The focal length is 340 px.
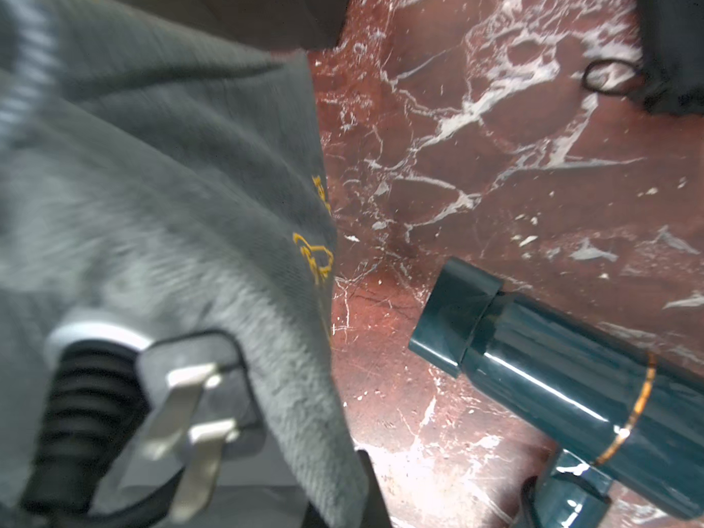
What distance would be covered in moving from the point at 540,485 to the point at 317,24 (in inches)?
15.15

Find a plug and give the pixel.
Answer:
[181,420]

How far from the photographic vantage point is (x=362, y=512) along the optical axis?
7.0 cm

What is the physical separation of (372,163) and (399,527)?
0.284 metres

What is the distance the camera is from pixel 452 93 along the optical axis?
30.1 centimetres

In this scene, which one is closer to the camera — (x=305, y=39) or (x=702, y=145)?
(x=702, y=145)

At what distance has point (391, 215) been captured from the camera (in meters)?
0.306

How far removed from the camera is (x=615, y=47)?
25.6 cm

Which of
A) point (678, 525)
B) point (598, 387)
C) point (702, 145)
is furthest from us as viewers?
point (702, 145)

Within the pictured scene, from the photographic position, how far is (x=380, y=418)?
0.280 meters

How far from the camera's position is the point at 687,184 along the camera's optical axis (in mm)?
226

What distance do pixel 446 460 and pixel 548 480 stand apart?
2.92 inches

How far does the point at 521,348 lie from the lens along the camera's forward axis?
19.5 centimetres

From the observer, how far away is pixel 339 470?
0.071 meters

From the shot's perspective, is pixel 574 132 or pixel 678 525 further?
pixel 574 132

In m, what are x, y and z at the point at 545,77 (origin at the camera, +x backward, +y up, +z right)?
(-0.273, 0.135, 0.150)

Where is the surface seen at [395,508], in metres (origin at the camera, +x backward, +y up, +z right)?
(-0.263, -0.178, 0.034)

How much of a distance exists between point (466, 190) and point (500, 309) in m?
0.109
